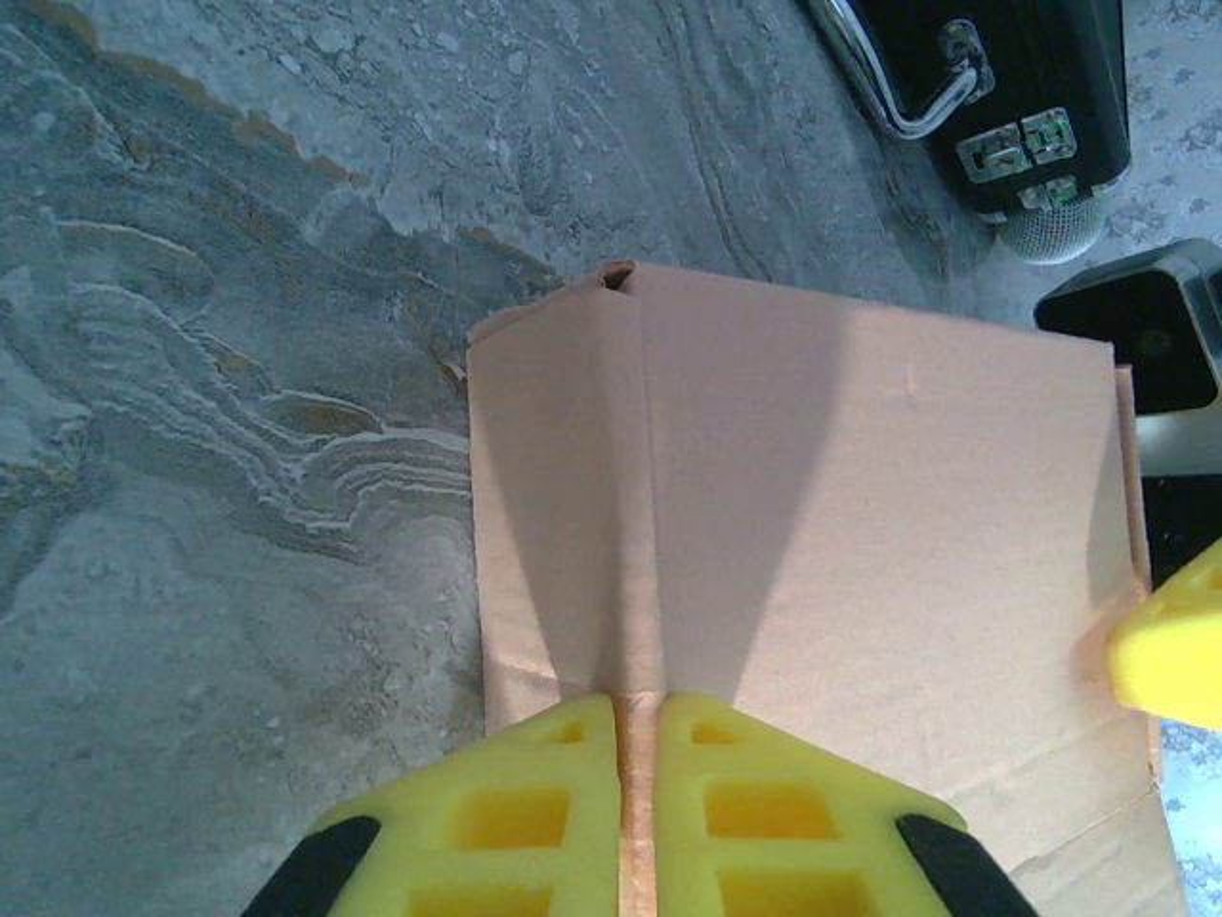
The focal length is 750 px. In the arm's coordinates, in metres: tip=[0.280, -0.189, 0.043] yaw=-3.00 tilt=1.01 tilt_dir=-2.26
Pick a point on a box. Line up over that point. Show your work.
Box: at (804, 499)
Spot straight below the gripper: (460, 711)
Offset right in the picture ≈ 0.029 m
Offset up in the picture ≈ 0.032 m
Picture right, in the arm's axes = (cos(yaw), sin(yaw)) = (cos(-3.00), sin(-3.00)) = (-0.990, -0.141)
Picture up, in the arm's axes = (-sin(yaw), cos(yaw)) = (0.141, -0.990)
Move = offset right × picture right + offset up × picture up = 0.029 × (-0.990, -0.141) + 0.032 × (0.141, -0.990) = (-0.024, -0.036) m
Goal = tip + move = (0.280, -0.189) + (-0.024, -0.036) = (0.256, -0.225) m
Distance to move = √((-0.024)² + (-0.036)²) = 0.043 m
Lined up to begin with (within 0.02 m)? 0.043 ≥ 0.02, so no
